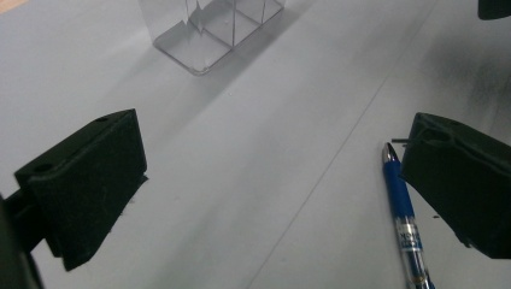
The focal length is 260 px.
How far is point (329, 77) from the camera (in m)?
0.23
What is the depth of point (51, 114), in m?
0.19
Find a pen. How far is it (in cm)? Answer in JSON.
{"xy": [409, 237], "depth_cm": 15.9}
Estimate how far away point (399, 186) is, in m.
0.17
